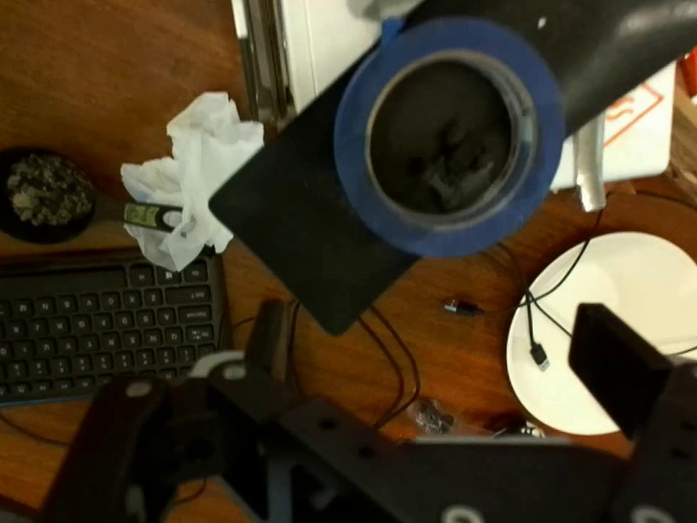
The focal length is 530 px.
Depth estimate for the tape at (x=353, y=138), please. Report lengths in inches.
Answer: About 9.7 in
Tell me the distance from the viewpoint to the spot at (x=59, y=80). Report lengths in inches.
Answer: About 17.3 in
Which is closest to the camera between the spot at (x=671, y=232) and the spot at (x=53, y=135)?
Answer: The spot at (x=53, y=135)
